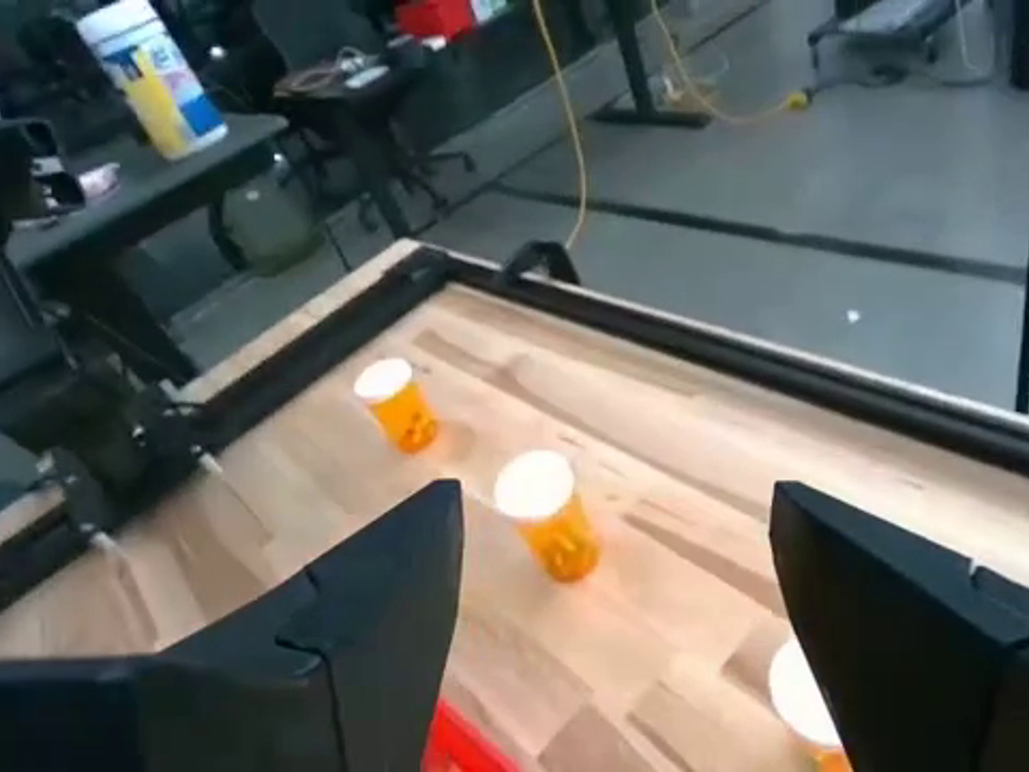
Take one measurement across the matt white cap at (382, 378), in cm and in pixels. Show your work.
Physical size ≈ 4.7 cm
Endpoints: (358, 398), (405, 361)
Size in pixels = √((405 - 358)² + (398 - 361)²) = 60 px
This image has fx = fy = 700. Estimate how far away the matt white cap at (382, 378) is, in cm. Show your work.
Distance from the camera = focal length × physical size / size in pixels = 700 × 4.7 / 60 = 54.8 cm
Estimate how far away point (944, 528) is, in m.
0.366
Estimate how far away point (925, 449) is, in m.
0.407
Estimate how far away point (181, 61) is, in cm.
104.5
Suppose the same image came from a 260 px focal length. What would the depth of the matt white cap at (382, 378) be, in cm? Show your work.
Distance from the camera = focal length × physical size / size in pixels = 260 × 4.7 / 60 = 20.4 cm
